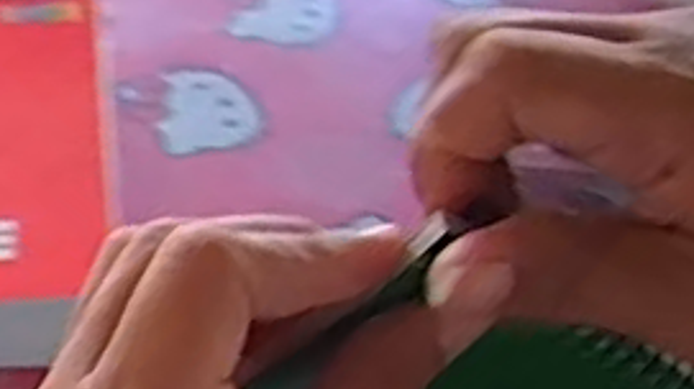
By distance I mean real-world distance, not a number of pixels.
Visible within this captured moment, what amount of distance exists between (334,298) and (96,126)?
0.491 metres

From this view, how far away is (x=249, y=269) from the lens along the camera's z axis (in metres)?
0.241

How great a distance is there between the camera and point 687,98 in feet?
0.843

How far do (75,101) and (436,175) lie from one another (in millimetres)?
498

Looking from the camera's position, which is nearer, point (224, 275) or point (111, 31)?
point (224, 275)

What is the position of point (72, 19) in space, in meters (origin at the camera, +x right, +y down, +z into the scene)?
(-0.154, -0.098, 0.796)

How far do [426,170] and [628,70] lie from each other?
0.134ft

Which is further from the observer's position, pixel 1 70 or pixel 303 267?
pixel 1 70

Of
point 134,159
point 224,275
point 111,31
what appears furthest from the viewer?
point 111,31

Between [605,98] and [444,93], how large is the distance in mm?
29

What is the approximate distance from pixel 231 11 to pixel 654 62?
65.8 centimetres

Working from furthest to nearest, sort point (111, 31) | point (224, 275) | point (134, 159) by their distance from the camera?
point (111, 31) → point (134, 159) → point (224, 275)

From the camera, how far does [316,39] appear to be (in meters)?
0.889

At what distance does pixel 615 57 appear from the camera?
0.263m

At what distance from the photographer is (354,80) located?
0.863 metres

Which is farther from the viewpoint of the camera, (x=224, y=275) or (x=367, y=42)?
(x=367, y=42)

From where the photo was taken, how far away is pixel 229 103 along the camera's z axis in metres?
0.813

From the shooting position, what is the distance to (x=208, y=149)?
0.783 metres

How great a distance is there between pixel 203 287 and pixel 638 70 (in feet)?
0.289

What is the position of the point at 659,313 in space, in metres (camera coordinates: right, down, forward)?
(0.058, 0.022, 0.268)

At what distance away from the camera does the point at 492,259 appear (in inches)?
10.01

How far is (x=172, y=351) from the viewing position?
0.232 meters

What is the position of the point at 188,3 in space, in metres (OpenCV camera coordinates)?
(-0.100, -0.120, 0.897)
